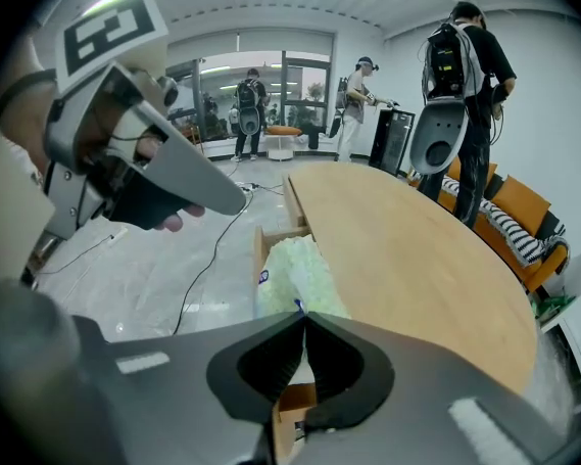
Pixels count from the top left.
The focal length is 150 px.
<question>Which is farther away in this picture, the spot at pixel [311, 195] or the spot at pixel [229, 110]? Answer in a sentence.</question>
<answer>The spot at pixel [229, 110] sits farther back.</answer>
<question>What depth does the camera see the spot at pixel [380, 287] at? Tell me briefly.</question>
<answer>0.19 m, roughly.</answer>
<question>Tell me the distance between the camera and the spot at pixel [308, 150]. Tell me briefly.</question>
<answer>Roughly 2.92 m.</answer>
<question>how far is the spot at pixel [308, 150] from the spot at pixel [236, 132] in real life
Tell me briefly.</question>
<answer>Just about 1.49 m.</answer>
<question>Can you tell if the spot at pixel [394, 141] is closer to the camera than the spot at pixel [236, 132]? (Y/N)</question>
<answer>Y</answer>
